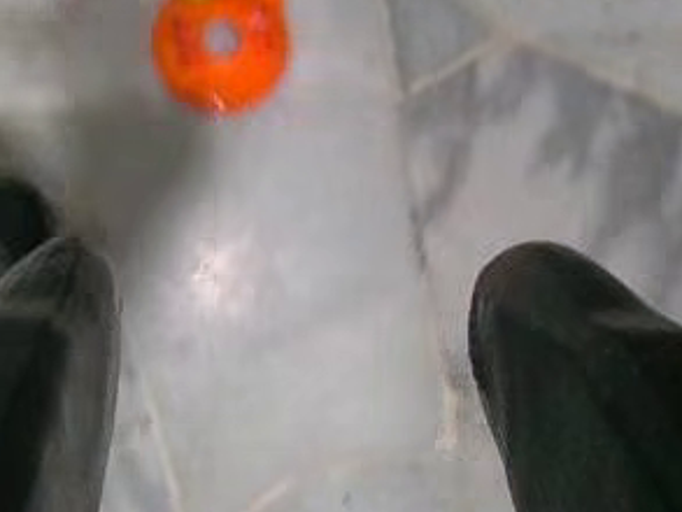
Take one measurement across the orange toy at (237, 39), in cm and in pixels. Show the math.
Actual size ≈ 8.9 cm
Endpoints: (153, 46), (288, 35)
Size in pixels = √((288 − 153)² + (46 − 35)²) = 135 px
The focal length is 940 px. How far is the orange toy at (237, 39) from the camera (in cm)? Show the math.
Depth = focal length × actual size / size in pixels = 940 × 8.9 / 135 = 62.0 cm
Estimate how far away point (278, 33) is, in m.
0.62
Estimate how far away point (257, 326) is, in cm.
64.8
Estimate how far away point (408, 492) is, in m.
0.66
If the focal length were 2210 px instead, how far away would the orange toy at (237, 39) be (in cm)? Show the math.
Depth = focal length × actual size / size in pixels = 2210 × 8.9 / 135 = 145.7 cm
